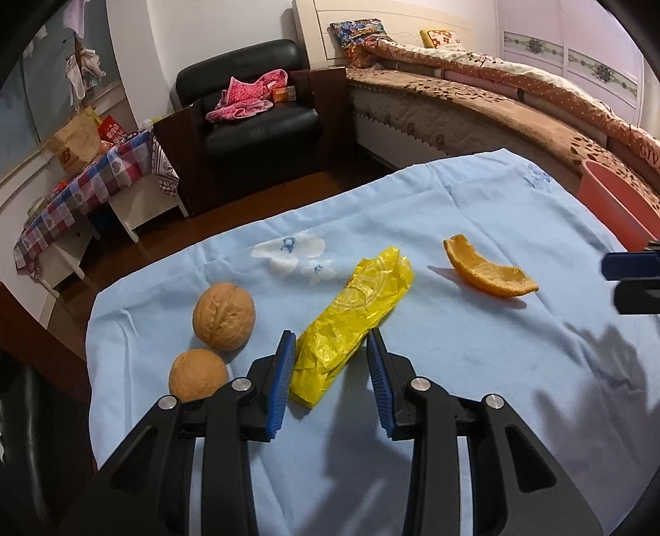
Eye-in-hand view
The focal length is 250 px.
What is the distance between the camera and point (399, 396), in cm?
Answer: 7.3
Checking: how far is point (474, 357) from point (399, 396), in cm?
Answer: 7.0
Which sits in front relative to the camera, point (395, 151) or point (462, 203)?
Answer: point (462, 203)
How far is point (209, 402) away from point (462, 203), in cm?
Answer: 22.4
